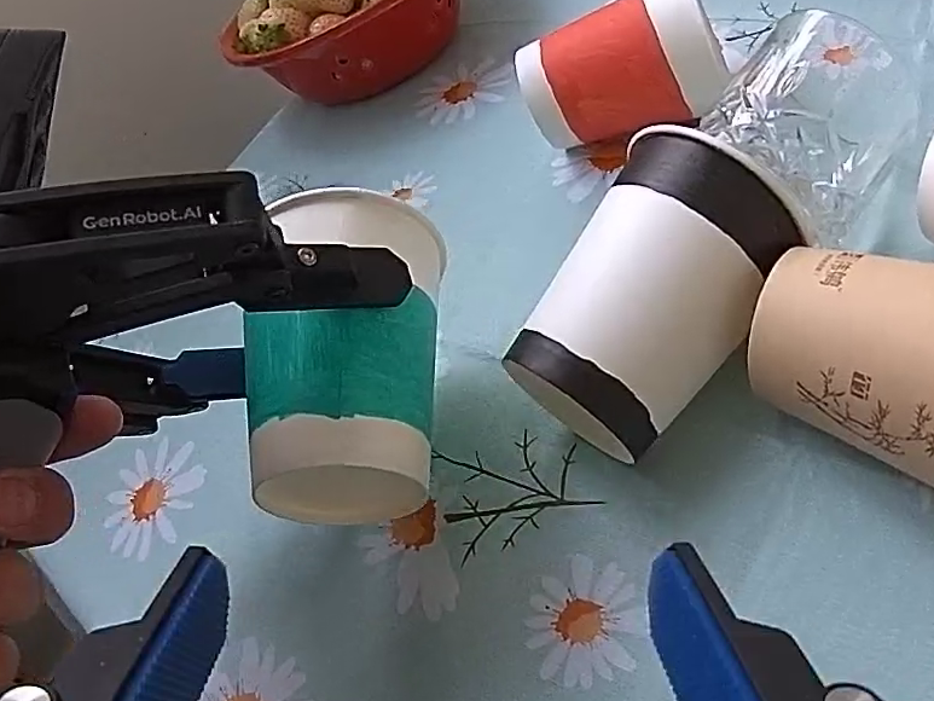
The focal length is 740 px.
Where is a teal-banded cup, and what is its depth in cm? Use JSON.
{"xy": [336, 381], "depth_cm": 21.2}
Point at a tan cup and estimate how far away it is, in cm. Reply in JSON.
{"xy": [921, 364], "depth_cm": 15.7}
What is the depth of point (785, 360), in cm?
19.3
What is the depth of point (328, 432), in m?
0.208
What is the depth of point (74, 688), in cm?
7.8
